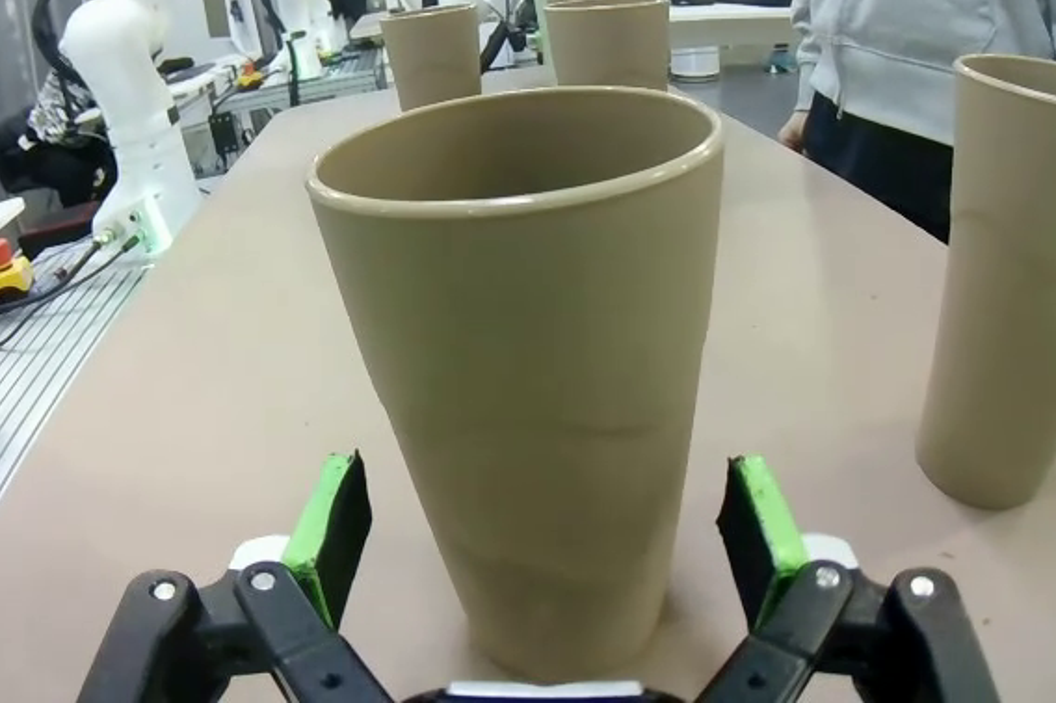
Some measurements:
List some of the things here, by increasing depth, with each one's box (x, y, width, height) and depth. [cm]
1. beige cup: [309, 87, 414, 596]; 11.1 cm
2. beige cup: [381, 6, 101, 106]; 54.4 cm

